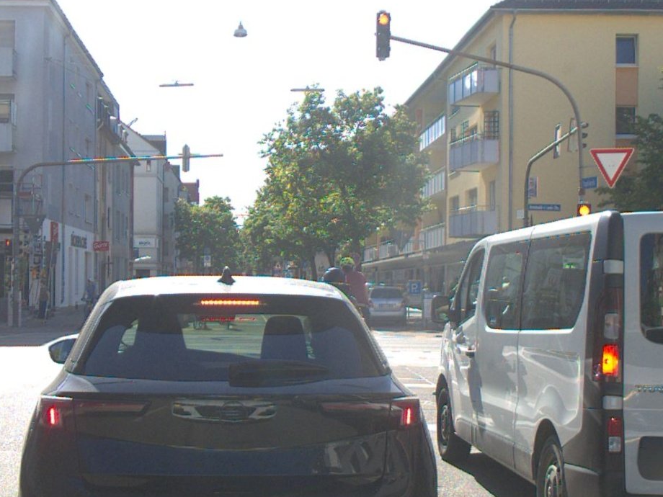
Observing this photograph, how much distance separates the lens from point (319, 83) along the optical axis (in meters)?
57.3

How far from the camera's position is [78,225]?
55896 mm

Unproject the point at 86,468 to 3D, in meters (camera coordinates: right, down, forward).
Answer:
(-0.95, 0.81, 4.45)

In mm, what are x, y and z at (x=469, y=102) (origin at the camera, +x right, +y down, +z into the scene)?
(5970, -6024, 51220)

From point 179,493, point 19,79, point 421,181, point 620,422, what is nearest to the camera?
point 179,493

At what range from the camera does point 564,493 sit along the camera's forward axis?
6.92 m

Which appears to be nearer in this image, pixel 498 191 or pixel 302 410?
pixel 302 410

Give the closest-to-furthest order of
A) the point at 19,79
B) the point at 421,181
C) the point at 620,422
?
1. the point at 620,422
2. the point at 19,79
3. the point at 421,181

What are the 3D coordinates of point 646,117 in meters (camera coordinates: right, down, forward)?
(12.72, -5.06, 48.26)

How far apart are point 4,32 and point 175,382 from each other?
44637 mm

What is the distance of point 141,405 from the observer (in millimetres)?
4445

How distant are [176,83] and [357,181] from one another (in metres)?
10.3

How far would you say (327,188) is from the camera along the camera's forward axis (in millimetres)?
58709

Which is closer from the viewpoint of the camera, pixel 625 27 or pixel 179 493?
pixel 179 493

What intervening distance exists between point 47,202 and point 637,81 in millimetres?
24447

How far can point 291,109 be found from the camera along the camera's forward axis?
57.9 meters

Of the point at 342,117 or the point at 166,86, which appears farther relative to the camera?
the point at 342,117

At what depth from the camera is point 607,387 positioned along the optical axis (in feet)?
20.9

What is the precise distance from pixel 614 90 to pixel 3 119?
26302mm

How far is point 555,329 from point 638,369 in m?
0.94

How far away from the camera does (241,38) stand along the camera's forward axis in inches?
1345

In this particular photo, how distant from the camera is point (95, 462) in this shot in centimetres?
441

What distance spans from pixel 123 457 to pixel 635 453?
3.05 m
